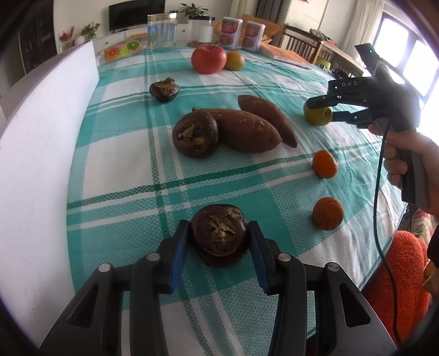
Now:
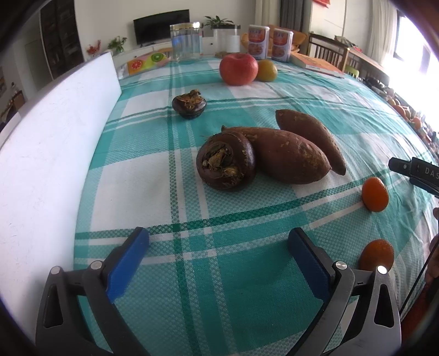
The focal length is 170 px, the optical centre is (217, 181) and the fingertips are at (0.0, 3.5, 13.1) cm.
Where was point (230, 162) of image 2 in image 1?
[200, 134]
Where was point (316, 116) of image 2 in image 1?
[276, 101]
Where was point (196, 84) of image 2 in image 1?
[169, 72]
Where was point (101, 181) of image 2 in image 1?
[89, 157]
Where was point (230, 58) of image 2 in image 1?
[201, 49]
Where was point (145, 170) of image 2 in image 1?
[127, 145]
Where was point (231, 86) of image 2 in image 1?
[201, 74]
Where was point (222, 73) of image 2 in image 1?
[194, 62]
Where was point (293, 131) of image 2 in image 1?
[251, 112]
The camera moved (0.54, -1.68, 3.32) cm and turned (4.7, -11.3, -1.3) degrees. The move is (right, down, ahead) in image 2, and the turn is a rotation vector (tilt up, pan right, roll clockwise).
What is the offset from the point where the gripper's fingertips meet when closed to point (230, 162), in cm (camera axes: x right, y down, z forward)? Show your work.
Same point in image 1: (200, 134)
Lens distortion: too large to triangulate
Depth by eye ≈ 11.5 cm
Right of the camera = (x - centre x) · depth / focal length = (230 - 217) · 11.5 / 170 = 0.9 cm
Down from the camera = (y - centre y) · depth / focal length = (162 - 181) · 11.5 / 170 = -1.3 cm
From the fingertips = (right, down, depth) - fingertips = (0.9, -1.3, 11.5) - (0.0, 3.5, 13.1) = (0.9, -4.8, -1.6) cm
Is that point where the fingertips would close? no
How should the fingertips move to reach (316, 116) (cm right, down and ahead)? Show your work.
Same point in image 1: (276, 101)
Lens distortion: too large to triangulate
Depth by eye ≈ 20.9 cm
Right of the camera ≈ 14.9 cm
Down from the camera ≈ -9.7 cm
From the fingertips = (right, down, depth) - fingertips = (14.9, -9.7, 20.9) - (0.0, 3.5, 13.1) = (14.9, -13.2, 7.8) cm
Is that point where the fingertips would close? no
